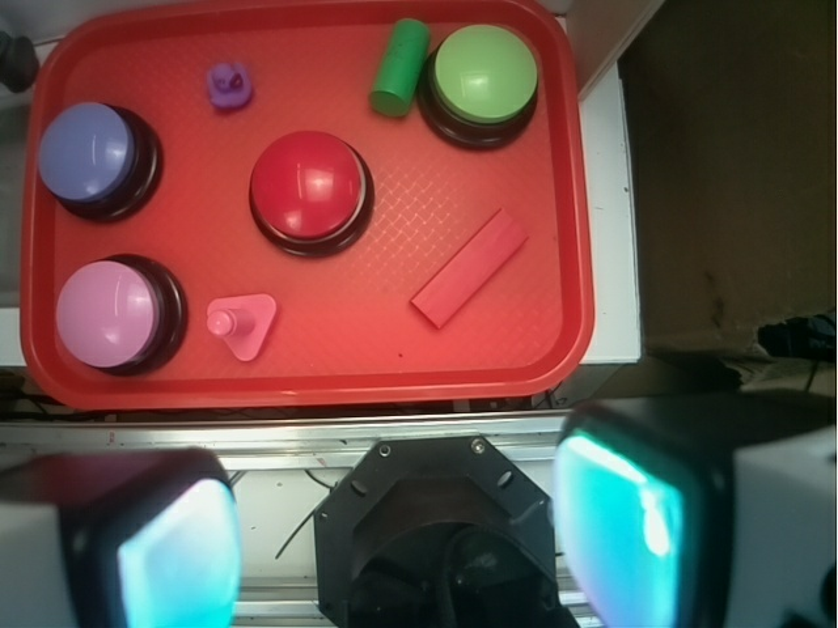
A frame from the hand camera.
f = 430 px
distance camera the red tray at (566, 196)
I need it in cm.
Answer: 30.7 cm
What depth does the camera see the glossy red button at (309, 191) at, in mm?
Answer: 277 mm
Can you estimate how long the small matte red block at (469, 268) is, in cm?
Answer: 9.5 cm
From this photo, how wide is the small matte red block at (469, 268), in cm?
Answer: 2.9 cm
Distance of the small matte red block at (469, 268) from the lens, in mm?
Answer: 306 mm
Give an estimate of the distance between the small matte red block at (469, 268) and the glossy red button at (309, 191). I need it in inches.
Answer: 4.7 in
